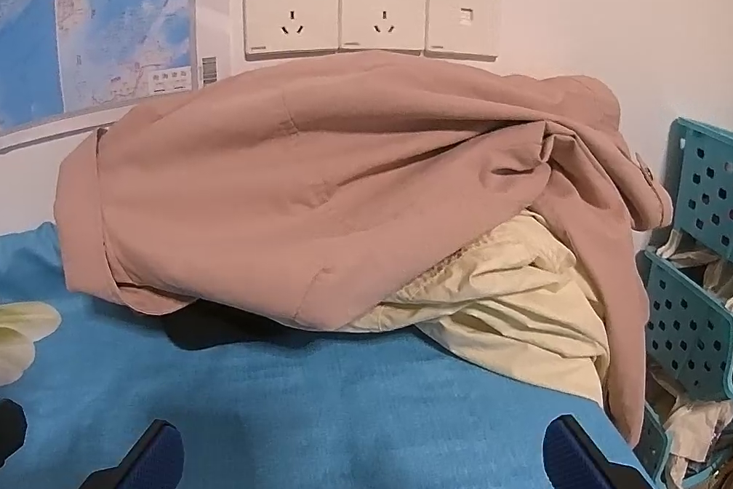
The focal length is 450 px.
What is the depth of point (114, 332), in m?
0.342
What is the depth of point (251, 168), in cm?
30.1
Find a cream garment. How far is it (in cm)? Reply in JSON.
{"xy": [512, 302], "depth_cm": 28.8}
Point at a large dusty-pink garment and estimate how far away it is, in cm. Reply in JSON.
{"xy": [297, 190], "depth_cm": 30.3}
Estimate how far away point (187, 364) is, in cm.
32.3
